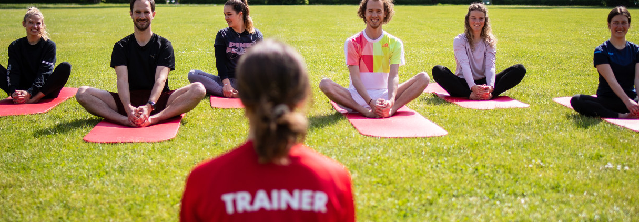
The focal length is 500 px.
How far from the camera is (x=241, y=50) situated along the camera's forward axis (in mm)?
7325

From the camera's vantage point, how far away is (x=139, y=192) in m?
3.72

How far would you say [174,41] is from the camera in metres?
14.5

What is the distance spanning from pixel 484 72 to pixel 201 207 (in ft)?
20.7

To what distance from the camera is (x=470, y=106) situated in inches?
254

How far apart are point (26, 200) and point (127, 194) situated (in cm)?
69

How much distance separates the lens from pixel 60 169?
167 inches

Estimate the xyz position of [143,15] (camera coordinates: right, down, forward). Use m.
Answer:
(-2.00, -1.09, 5.75)

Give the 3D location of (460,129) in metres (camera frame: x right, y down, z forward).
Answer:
(1.52, 0.20, 5.36)

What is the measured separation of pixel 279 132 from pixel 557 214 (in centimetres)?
255

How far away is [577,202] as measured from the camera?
3.47 meters

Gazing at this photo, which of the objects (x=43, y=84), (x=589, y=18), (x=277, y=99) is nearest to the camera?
(x=277, y=99)

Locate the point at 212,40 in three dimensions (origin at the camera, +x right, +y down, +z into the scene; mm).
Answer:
(-3092, -2036, 14580)

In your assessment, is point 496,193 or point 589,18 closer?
point 496,193

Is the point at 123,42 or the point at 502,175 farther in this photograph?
the point at 123,42

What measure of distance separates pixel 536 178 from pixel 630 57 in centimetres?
306

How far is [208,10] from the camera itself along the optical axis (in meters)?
30.0

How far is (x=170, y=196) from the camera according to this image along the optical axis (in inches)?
144

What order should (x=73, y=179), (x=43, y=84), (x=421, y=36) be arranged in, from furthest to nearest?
(x=421, y=36), (x=43, y=84), (x=73, y=179)

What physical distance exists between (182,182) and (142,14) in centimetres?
265

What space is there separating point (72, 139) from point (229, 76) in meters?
2.77

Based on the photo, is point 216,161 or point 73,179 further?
point 73,179

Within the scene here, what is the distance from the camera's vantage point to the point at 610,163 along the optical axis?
4168mm
